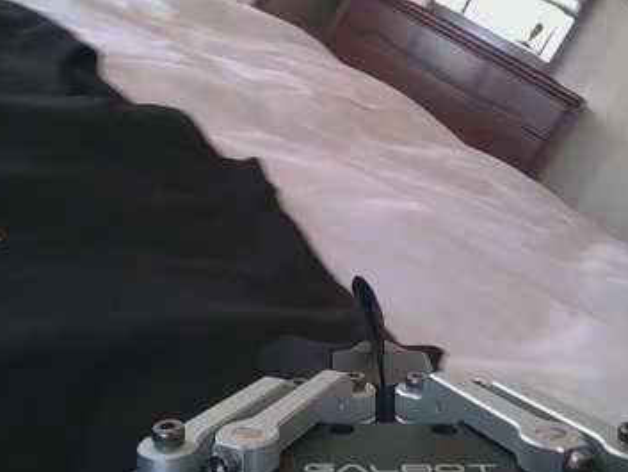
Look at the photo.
[request] Tell me the distance from the viewpoint to the spot at (595, 82).
[reply] Roughly 3.13 m from the viewpoint.
[request] Nearer to camera: the spot at (66, 317), or the spot at (593, 32)?
[reply] I'd say the spot at (66, 317).
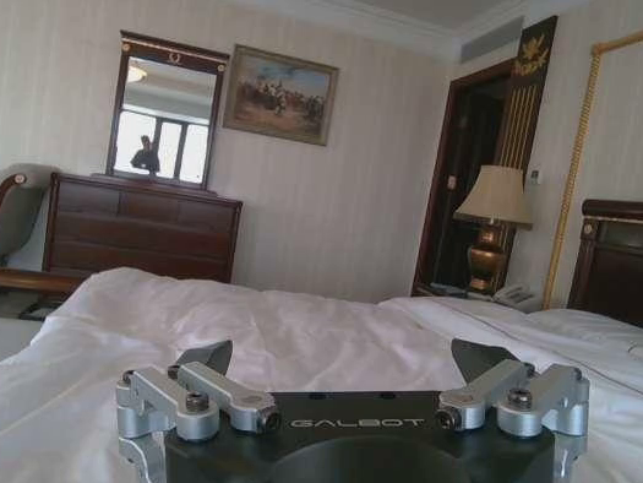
[request] Tell me the distance from the viewpoint to the framed painting seen at (281, 93).
[reply] Roughly 3.59 m from the viewpoint.
[request] Nearer to camera: the lamp seen at (492, 224), or the spot at (507, 324)?
[reply] I'd say the spot at (507, 324).
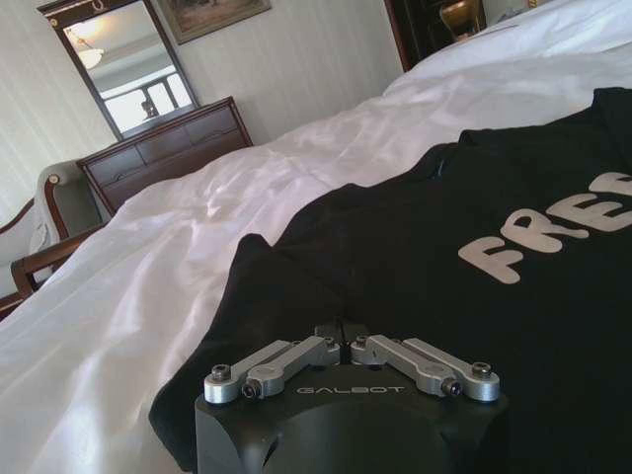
[request] Tell me the distance from the viewpoint to the black fabric seen at (415, 247).
[reply] Roughly 0.28 m from the viewpoint.
[request] Nearer to camera: the spot at (427, 18), or the spot at (32, 88)?
[reply] I'd say the spot at (32, 88).
